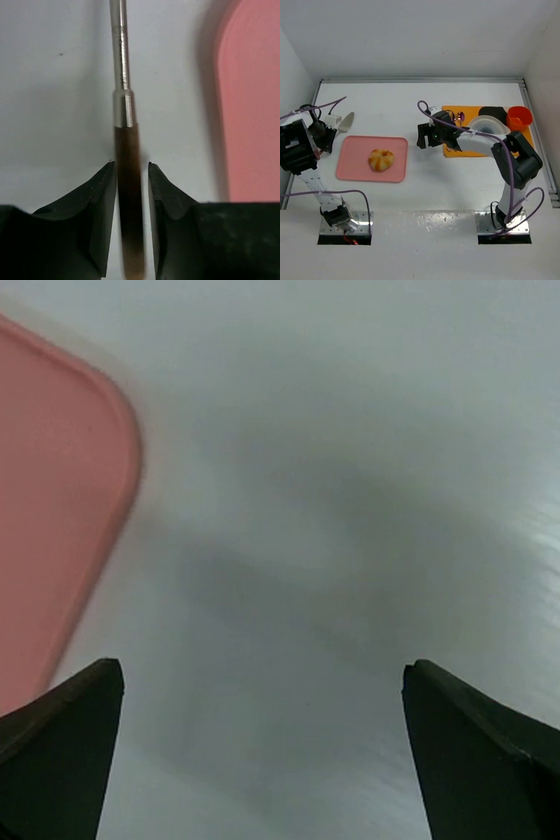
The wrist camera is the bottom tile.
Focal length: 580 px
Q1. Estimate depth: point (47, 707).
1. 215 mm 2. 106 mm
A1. 2

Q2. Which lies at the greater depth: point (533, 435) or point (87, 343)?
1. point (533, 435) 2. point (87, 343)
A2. 2

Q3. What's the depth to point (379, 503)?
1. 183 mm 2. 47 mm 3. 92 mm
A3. 1

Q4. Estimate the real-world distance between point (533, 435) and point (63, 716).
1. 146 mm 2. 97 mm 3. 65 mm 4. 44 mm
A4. 1

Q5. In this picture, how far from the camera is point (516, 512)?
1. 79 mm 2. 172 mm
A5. 2

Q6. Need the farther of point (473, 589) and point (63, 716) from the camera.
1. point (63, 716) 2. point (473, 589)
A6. 2

